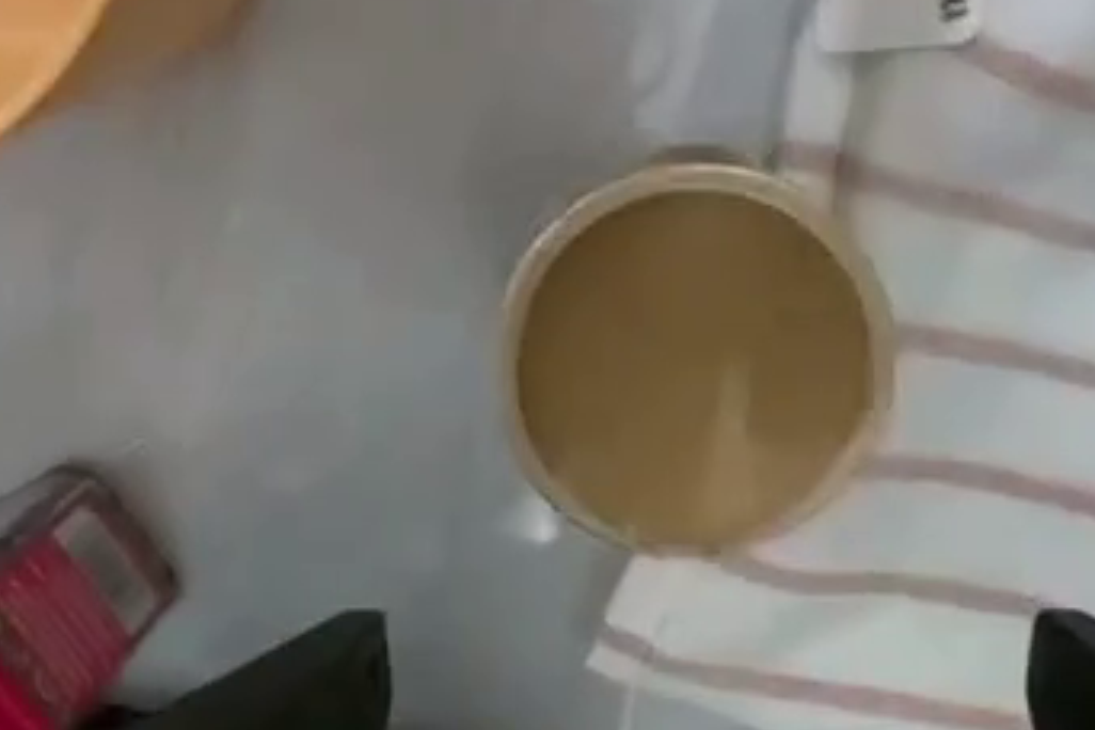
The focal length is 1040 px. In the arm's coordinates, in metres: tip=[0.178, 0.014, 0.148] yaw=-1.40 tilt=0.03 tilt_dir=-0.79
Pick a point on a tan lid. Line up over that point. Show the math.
Tan lid: at (699, 312)
Going straight down, the gripper lands at: (681, 493)
Gap right in the picture ~ 0.003 m
Gap up in the picture ~ 0.028 m
Picture right, in the arm's axes = (cos(yaw), sin(yaw)) = (cos(-1.40), sin(-1.40)) = (0.170, -0.985)
Picture up, in the arm's axes = (-sin(yaw), cos(yaw)) = (0.985, 0.170)
Move = gap right * picture right + gap up * picture up = 0.003 * (0.170, -0.985) + 0.028 * (0.985, 0.170) = (0.028, 0.002) m
New position = tip + move = (0.178, 0.014) + (0.028, 0.002) = (0.206, 0.016) m
Length of the move = sqrt(0.028**2 + 0.002**2) = 0.028 m
Lined up already (within 0.02 m)? 0.028 >= 0.02, so no
